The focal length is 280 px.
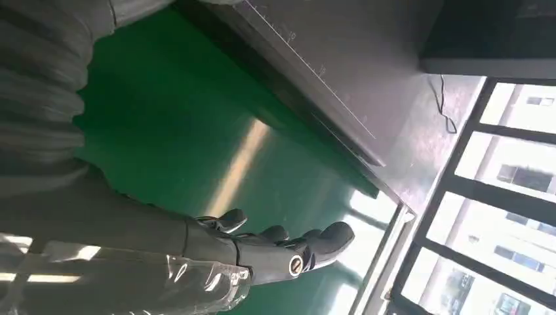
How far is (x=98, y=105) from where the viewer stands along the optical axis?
0.228m

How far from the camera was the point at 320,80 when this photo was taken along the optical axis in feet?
0.923

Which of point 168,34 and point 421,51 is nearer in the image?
point 168,34

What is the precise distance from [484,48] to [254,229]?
37.9 centimetres

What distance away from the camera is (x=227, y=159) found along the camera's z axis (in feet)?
1.072

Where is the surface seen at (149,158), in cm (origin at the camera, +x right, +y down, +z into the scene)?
(-12.2, -0.1, 26.6)

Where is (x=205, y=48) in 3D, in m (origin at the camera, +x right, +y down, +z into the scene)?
(-0.071, -0.108, 0.276)

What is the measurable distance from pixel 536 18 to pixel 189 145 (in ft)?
1.398

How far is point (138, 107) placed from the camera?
249mm

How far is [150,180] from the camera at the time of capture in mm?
272

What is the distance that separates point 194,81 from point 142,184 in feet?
0.363

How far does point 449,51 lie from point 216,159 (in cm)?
34.0

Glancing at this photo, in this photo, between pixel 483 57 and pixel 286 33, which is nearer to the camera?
pixel 286 33

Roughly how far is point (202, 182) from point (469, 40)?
1.272 feet

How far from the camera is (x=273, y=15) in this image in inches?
8.75

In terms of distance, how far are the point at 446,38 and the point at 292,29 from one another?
272 mm

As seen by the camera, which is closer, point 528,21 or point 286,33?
point 286,33

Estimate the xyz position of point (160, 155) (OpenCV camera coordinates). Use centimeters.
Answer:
(-11.3, -0.4, 27.3)

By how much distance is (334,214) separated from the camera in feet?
1.694

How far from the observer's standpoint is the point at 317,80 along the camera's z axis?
27.8 cm

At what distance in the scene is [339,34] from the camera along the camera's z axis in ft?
0.916
